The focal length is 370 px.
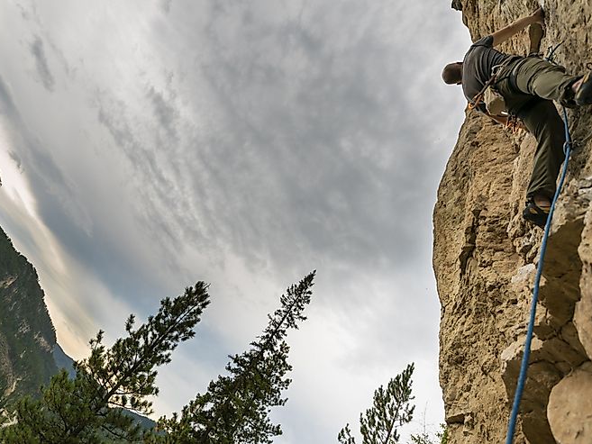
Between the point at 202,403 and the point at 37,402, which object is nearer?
the point at 37,402

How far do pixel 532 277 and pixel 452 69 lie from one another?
330 cm

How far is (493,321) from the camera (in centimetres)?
624

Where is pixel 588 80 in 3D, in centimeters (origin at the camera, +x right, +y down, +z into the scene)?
(217, -106, 291)

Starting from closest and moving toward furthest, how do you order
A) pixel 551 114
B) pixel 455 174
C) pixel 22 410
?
pixel 551 114 → pixel 455 174 → pixel 22 410

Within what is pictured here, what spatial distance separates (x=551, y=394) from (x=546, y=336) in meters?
0.56

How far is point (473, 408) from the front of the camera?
6151 mm

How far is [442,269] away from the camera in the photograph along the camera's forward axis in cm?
913

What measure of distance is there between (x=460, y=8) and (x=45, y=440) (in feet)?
60.1

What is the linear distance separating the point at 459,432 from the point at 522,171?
4.29m

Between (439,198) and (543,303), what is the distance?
6620 mm

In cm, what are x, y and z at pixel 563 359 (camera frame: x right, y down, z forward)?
(252, 131, 369)

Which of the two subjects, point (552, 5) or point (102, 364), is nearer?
point (552, 5)

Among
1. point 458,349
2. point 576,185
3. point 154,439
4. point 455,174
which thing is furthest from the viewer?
point 154,439

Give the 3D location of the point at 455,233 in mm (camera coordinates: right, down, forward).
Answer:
(3613, 269, 8729)

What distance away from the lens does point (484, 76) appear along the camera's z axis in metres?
4.81

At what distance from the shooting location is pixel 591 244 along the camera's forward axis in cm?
268

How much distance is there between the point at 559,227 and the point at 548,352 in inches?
55.3

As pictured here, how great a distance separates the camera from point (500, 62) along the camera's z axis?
14.7 ft

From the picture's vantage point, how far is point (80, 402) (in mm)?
12002

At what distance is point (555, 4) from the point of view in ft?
14.8

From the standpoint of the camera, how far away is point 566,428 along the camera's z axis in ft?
10.0

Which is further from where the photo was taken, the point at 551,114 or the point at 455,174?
the point at 455,174
